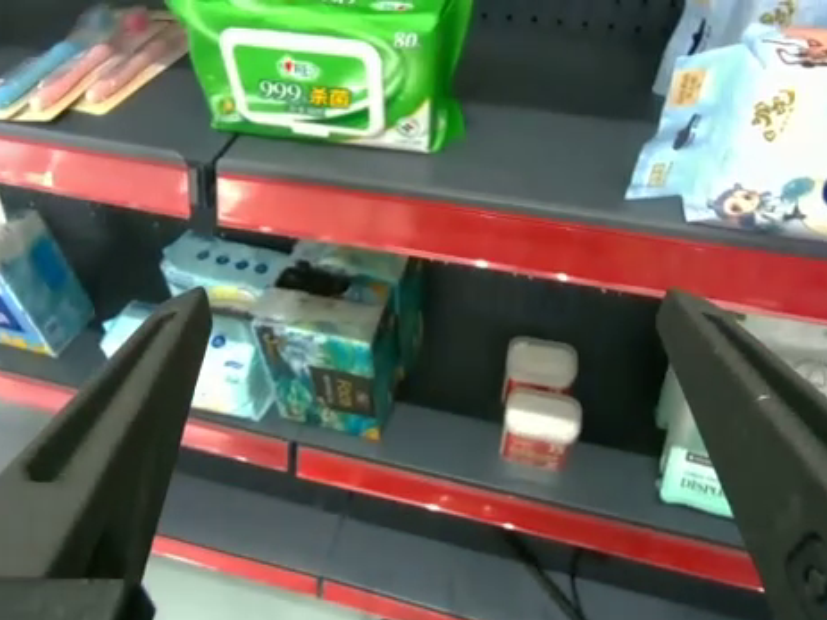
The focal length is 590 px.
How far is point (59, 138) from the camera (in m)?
0.451
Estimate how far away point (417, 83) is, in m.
0.390
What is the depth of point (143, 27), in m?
0.561
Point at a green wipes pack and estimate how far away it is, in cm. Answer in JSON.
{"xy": [329, 68], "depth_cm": 38.7}
